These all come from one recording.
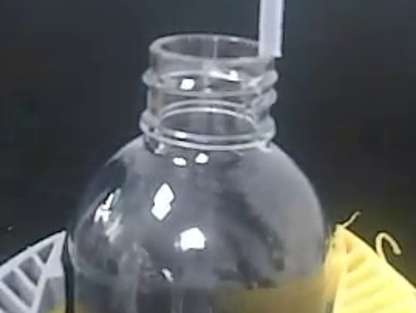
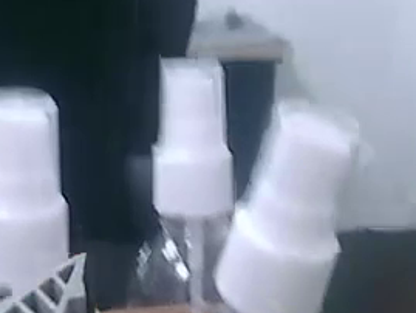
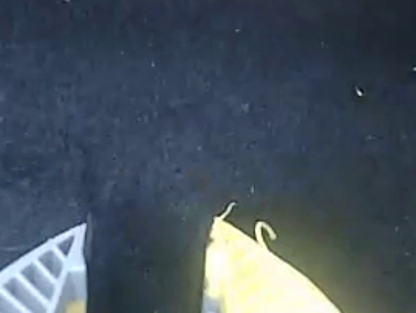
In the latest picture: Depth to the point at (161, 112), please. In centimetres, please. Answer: Roughly 16.3 centimetres.
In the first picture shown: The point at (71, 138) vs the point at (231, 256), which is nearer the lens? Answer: The point at (231, 256).
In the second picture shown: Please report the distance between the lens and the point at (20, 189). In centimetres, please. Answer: Roughly 16.2 centimetres.
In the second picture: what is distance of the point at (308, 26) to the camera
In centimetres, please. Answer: Roughly 174.7 centimetres.
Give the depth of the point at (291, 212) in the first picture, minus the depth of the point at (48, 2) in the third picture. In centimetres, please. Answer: -5.5 centimetres.
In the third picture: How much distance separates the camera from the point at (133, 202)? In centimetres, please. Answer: Roughly 16.1 centimetres.
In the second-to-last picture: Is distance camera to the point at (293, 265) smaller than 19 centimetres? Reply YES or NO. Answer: YES.
